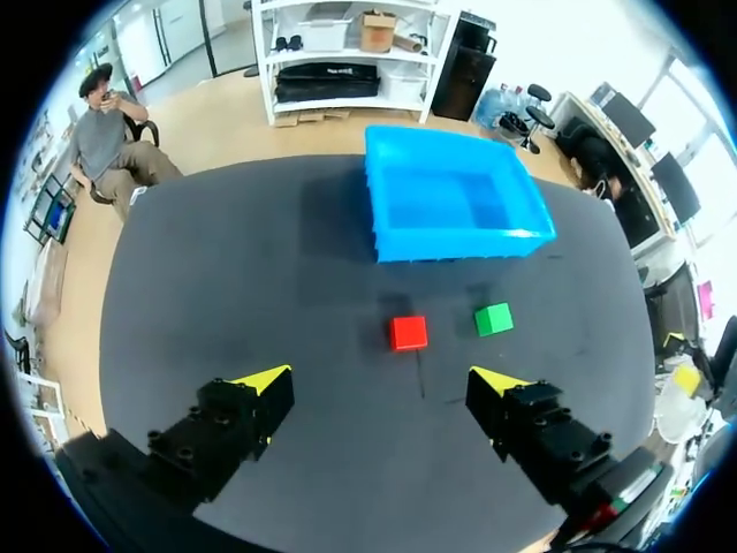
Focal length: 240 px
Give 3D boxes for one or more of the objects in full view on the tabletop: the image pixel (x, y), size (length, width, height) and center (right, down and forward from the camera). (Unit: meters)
1. green cube: [496, 318]; [0.032, 0.030, 0.029]; [0.138, 0.049, 0.242] m
2. blue plastic bin: [435, 195]; [0.232, 0.172, 0.072]; [0.111, -0.107, 0.279] m

